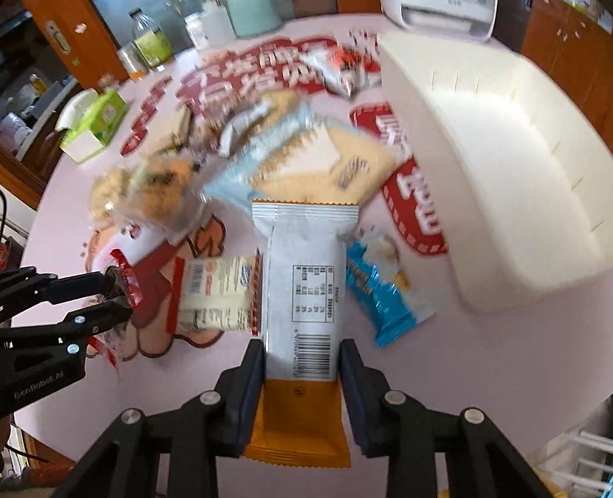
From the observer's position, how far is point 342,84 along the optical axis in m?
0.283

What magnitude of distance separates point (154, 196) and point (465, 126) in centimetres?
35.7

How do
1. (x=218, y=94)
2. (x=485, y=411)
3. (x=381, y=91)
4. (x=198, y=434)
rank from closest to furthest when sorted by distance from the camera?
(x=198, y=434) → (x=485, y=411) → (x=381, y=91) → (x=218, y=94)

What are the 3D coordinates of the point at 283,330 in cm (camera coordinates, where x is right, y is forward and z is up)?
(-1.0, 11.0, -3.4)

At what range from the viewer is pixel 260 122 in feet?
0.832

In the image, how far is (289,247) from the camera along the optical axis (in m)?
0.121

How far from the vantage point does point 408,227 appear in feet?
0.728

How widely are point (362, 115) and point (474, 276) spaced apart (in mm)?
229

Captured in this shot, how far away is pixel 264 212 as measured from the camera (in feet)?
0.430

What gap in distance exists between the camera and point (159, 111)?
1.252ft

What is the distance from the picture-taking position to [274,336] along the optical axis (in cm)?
10.9

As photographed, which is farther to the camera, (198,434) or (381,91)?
(381,91)

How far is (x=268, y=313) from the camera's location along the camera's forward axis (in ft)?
0.368

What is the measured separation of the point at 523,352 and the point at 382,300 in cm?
14.0

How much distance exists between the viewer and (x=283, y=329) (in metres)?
0.110

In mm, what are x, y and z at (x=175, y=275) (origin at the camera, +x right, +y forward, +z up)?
(-118, 223, -22)

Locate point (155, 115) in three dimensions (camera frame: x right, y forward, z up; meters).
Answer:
(-0.259, 0.378, 0.241)

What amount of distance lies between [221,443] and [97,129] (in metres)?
0.529

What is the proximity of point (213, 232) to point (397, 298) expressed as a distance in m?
0.174

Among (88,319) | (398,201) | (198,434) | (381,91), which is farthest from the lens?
(381,91)

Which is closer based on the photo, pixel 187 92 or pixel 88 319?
pixel 88 319

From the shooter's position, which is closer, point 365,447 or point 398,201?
point 365,447

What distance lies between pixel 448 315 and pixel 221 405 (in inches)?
7.08
